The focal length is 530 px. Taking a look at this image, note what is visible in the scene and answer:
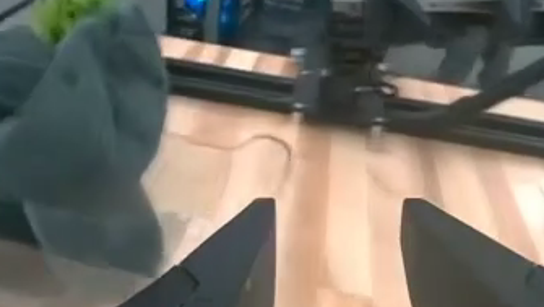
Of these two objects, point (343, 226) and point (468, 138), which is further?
point (468, 138)

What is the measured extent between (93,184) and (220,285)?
0.972 feet

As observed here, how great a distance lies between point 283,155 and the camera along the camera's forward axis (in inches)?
25.18

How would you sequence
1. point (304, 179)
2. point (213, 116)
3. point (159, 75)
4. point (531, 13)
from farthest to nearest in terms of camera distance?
1. point (213, 116)
2. point (304, 179)
3. point (159, 75)
4. point (531, 13)

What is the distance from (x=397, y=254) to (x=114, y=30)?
33.3cm

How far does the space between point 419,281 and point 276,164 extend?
20.76 inches

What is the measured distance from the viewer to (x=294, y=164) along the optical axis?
625 millimetres

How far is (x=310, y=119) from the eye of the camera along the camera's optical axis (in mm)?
720

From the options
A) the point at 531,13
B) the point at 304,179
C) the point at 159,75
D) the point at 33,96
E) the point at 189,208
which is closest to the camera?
the point at 33,96

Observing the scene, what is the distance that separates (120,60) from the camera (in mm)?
385

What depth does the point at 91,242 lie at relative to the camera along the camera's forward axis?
1.232 ft

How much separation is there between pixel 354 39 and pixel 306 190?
0.217m

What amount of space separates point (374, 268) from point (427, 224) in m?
0.423

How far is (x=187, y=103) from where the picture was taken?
2.360 feet

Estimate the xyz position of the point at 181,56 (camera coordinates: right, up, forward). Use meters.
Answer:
(-0.143, 0.154, 0.834)

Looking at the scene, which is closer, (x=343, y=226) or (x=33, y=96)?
(x=33, y=96)

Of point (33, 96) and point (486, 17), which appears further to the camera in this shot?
point (486, 17)

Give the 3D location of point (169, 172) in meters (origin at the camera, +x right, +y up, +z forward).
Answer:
(-0.112, -0.021, 0.584)

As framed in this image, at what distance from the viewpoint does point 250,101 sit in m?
0.729

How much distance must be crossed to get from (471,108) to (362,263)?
315 millimetres

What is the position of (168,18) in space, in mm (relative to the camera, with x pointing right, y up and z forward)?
(-543, 708, 2760)

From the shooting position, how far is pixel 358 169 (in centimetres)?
63.1

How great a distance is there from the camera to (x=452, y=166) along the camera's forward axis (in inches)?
26.12
